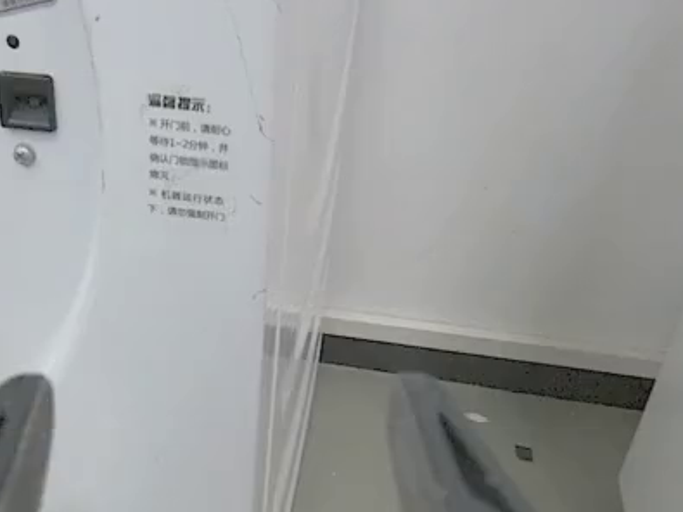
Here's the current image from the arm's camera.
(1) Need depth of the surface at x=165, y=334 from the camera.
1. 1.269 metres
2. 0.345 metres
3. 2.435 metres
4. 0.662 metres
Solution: 2
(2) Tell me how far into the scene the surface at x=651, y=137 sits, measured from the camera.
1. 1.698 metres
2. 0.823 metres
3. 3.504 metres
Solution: 2
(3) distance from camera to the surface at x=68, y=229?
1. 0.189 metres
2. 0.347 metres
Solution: 2
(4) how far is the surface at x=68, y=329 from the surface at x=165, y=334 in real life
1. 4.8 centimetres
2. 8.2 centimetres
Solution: 1
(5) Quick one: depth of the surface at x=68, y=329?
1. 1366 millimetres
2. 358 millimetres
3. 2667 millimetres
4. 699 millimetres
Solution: 2
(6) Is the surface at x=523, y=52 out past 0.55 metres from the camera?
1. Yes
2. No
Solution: 1
